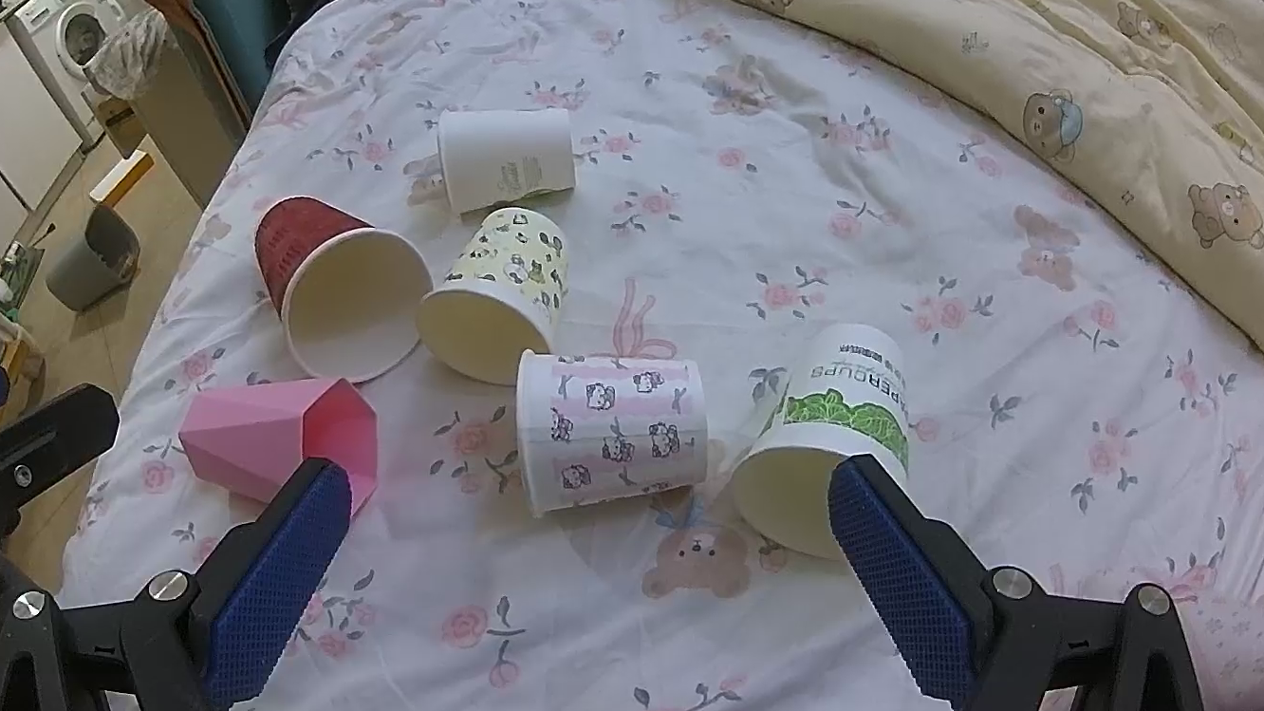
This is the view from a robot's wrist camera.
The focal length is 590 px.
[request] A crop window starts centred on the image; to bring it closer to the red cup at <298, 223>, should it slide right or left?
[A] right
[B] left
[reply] [B] left
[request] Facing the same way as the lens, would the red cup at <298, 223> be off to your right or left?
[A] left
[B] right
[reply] [A] left
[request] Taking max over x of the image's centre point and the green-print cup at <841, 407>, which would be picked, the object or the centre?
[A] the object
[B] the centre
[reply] [A] the object
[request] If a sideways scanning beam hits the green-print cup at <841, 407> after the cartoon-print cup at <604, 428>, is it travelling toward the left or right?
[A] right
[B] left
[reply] [A] right
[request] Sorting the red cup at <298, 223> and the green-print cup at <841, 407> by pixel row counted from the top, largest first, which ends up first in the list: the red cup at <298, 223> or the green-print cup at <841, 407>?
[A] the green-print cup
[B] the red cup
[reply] [A] the green-print cup
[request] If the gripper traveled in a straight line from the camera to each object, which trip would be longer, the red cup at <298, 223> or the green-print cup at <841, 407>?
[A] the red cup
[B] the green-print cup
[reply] [A] the red cup
